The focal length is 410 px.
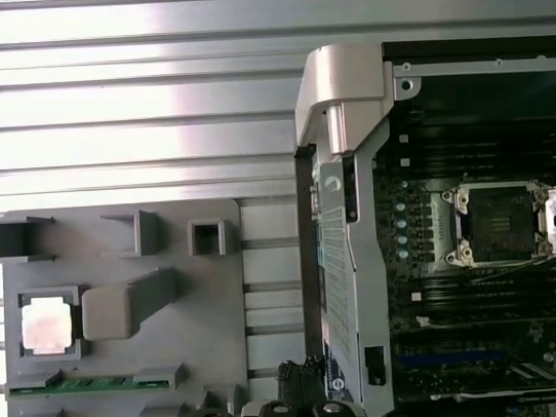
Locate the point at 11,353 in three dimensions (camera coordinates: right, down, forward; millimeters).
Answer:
(-242, 132, 359)

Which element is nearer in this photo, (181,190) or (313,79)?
(313,79)

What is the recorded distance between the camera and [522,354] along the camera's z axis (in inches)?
14.07

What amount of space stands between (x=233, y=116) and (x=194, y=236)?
4.84 inches

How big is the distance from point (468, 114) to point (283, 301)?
0.227m

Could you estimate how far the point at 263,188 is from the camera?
1.248 ft

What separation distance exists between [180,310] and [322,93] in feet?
0.792

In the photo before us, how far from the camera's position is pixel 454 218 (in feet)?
1.188

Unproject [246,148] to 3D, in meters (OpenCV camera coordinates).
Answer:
(-0.029, -0.056, 0.382)

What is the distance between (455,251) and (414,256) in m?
0.037

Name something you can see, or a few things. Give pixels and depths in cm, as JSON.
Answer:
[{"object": "socket", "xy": [502, 221], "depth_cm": 36.2}, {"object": "memory stick", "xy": [89, 385], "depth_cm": 34.3}, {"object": "tall post", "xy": [131, 299], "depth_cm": 23.4}]

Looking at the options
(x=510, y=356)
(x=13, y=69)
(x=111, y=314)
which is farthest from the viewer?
(x=13, y=69)

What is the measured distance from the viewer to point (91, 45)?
0.385m

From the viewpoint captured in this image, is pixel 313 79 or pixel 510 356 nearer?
pixel 313 79

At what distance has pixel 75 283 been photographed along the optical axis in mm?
365

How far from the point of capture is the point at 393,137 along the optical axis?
35.8 centimetres

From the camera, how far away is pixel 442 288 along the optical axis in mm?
358

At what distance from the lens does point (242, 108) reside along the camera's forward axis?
0.383 meters
